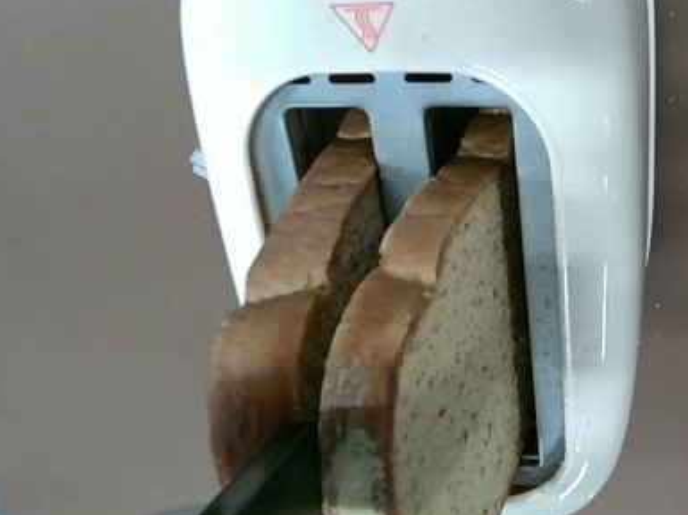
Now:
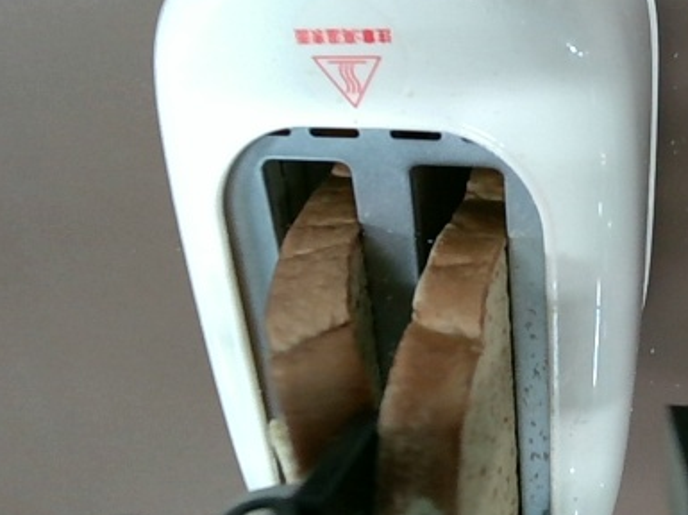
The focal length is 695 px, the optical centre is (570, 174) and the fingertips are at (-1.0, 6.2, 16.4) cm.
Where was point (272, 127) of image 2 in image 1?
[293, 75]
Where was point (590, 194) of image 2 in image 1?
[593, 127]
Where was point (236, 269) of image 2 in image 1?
[263, 215]
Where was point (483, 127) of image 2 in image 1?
[491, 67]
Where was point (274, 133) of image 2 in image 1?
[295, 81]
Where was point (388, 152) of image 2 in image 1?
[403, 96]
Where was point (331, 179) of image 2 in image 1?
[347, 127]
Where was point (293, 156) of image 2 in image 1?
[313, 103]
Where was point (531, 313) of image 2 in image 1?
[541, 244]
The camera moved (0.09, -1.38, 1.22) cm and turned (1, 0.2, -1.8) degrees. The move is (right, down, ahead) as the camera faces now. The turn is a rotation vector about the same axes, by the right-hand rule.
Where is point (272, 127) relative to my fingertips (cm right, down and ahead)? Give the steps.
In image 1: (293, 75)
Lens distortion: small
With the camera's turn undone = (293, 75) rotated by (-1, -0.2, 1.8) degrees = (294, 79)
Shift in y = 79 - 127 = -48 px
Pixels from centre = 79 - 174 = -95 px
Depth = (focal length · move down - pixels from centre · move ahead) / shift = (695 · (-1.38) - (-95) · 1.22) / (-48) = (-959.1 - (-115.9)) / (-48) = -843.2 / (-48) = 17.6 cm
Right of the camera = (x - centre x) · depth / focal length = (272 - 570) · 17.6 / 695 = -7.5 cm
Down from the camera = (y - centre y) · depth / focal length = (127 - 174) · 17.6 / 695 = -1.2 cm
Offset = (right, down, depth) - fingertips = (-7.5, -1.2, 17.6) - (-1.0, 6.2, 16.4) = (-6.5, -7.4, 1.2) cm
Would closing now pinch that exact spot? no
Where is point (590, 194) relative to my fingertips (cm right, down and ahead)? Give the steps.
In image 1: (593, 127)
Lens distortion: small
With the camera's turn undone = (593, 127) rotated by (-1, -0.2, 1.8) degrees = (592, 140)
Shift in y = 140 - 194 = -54 px
Pixels from centre = 140 - 174 = -34 px
Depth = (focal length · move down - pixels from centre · move ahead) / shift = (695 · (-1.38) - (-34) · 1.22) / (-54) = (-959.1 - (-41.48)) / (-54) = -917.62 / (-54) = 17.0 cm
Right of the camera = (x - centre x) · depth / focal length = (590 - 570) · 17.0 / 695 = 0.5 cm
Down from the camera = (y - centre y) · depth / focal length = (194 - 174) · 17.0 / 695 = 0.5 cm
Offset = (right, down, depth) - fingertips = (0.5, 0.5, 17.0) - (-1.0, 6.2, 16.4) = (1.5, -5.7, 0.6) cm
Would closing now pinch that exact spot? no
